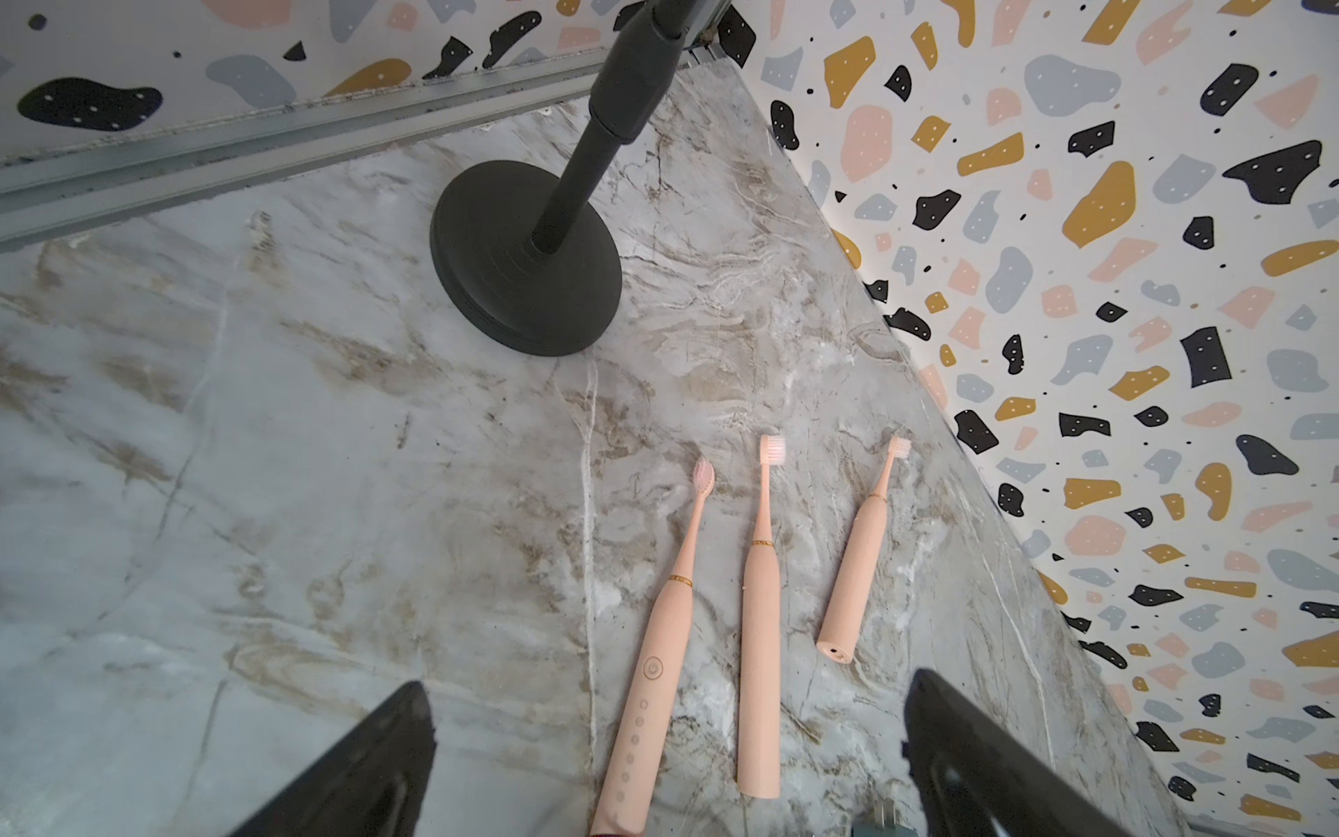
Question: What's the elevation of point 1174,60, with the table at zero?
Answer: Roughly 24.4 cm.

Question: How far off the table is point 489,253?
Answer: Roughly 1.7 cm.

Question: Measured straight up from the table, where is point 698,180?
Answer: Roughly 0.0 cm.

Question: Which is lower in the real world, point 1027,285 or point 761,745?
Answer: Point 761,745.

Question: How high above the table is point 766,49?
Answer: Roughly 2.0 cm.

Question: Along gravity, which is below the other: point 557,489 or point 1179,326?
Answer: Point 557,489.

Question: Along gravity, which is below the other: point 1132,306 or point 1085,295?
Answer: Point 1085,295.

